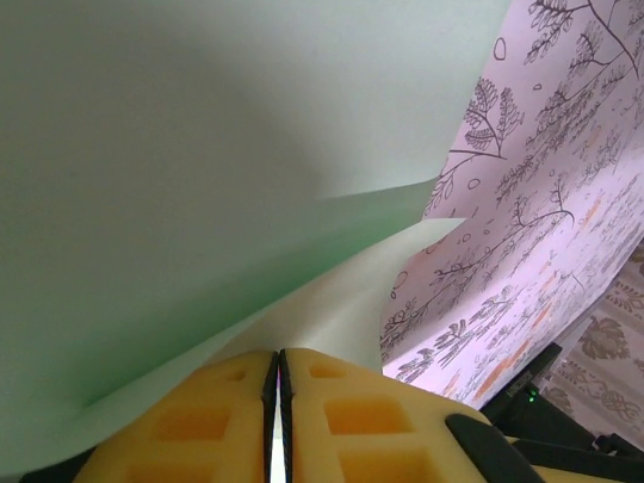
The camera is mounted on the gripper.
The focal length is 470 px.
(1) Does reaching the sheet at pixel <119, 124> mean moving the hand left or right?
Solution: left
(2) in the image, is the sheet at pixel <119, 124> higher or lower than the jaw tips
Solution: higher
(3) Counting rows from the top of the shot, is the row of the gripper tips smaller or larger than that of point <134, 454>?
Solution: smaller
